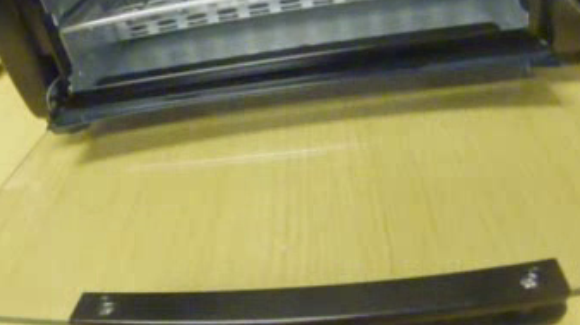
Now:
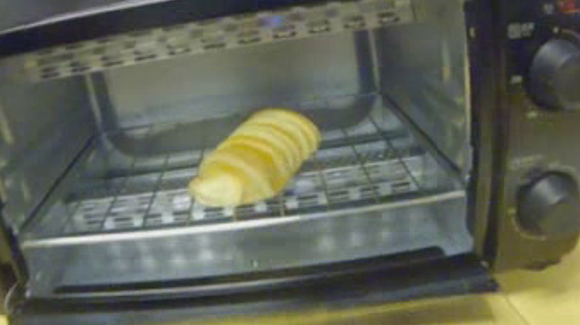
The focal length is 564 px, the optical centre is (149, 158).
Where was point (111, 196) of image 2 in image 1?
[151, 1]
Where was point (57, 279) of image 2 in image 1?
[99, 71]
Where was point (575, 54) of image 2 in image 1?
out of view
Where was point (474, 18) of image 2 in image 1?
out of view
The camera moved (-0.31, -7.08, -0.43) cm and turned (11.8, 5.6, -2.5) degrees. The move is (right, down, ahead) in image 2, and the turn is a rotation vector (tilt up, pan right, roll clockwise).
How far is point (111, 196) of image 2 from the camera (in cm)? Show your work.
Same point in image 1: (151, 1)
Lens distortion: too large to triangulate
Depth by eye ~ 36.5 cm
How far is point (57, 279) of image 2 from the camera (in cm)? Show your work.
Same point in image 1: (99, 71)
Lens distortion: too large to triangulate
Depth by eye ~ 31.5 cm
